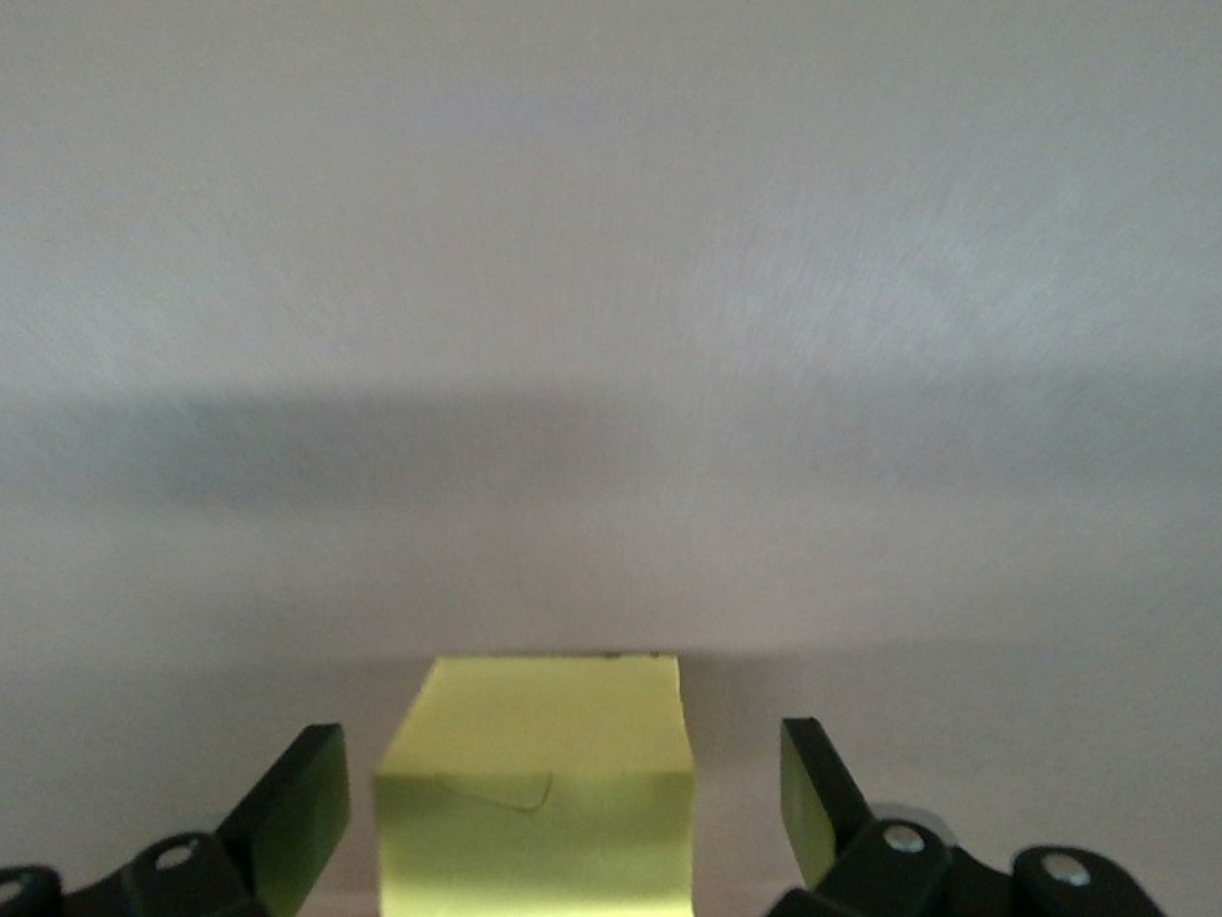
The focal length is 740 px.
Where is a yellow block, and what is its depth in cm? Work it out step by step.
Pixel: (531, 784)
Opposite edges: (375, 786), (692, 786)
Size in the image = 692 − 375 = 317 px
Real size ≈ 5.8 cm
Distance = focal length × real size ÷ size in the image = 740 × 5.8 ÷ 317 = 13.5 cm
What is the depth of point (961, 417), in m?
0.19
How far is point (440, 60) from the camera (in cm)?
17.7
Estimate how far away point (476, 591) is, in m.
0.19
